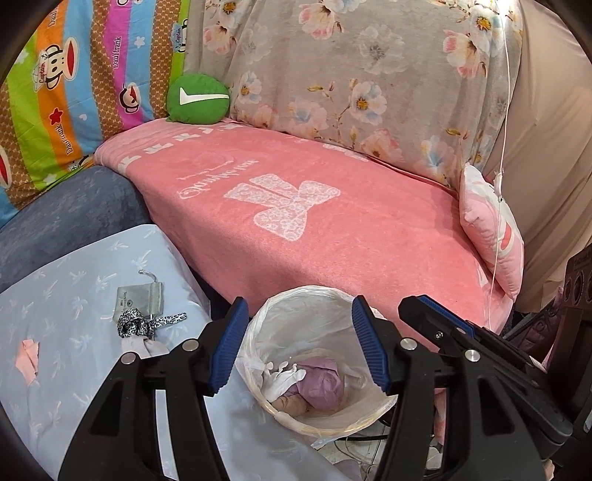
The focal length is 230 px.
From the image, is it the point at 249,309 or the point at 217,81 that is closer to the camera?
the point at 249,309

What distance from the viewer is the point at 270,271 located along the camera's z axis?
16.94 inches

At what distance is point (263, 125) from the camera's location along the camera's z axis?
3.406 feet

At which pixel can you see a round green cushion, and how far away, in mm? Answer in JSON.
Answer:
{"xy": [198, 99], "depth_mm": 904}

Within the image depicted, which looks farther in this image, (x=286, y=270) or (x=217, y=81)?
(x=217, y=81)

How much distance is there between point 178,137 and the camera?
2.506ft

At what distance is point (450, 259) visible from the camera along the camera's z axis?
1.572 feet

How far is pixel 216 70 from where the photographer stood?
0.900 metres

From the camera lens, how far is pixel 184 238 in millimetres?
536

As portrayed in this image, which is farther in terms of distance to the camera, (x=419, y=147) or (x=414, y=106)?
(x=419, y=147)

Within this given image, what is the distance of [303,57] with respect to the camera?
2.325ft

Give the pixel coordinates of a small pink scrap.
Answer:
[28, 357]

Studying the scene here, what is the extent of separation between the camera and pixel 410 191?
0.716 m

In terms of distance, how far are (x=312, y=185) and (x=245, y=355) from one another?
474 mm

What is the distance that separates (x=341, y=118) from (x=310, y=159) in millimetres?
270

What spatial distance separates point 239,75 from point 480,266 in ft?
4.196

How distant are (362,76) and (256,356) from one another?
0.928m

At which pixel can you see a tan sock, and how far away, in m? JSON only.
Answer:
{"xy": [291, 407], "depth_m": 0.362}

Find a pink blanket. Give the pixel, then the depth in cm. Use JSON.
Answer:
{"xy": [333, 222], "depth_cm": 50.6}

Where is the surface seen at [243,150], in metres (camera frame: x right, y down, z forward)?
(-0.202, -0.319, 0.730)

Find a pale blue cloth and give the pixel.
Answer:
(74,296)

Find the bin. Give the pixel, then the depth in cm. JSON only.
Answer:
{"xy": [307, 296], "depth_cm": 39.0}

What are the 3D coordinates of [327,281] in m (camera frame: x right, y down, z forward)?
(0.045, 0.068, 0.391)
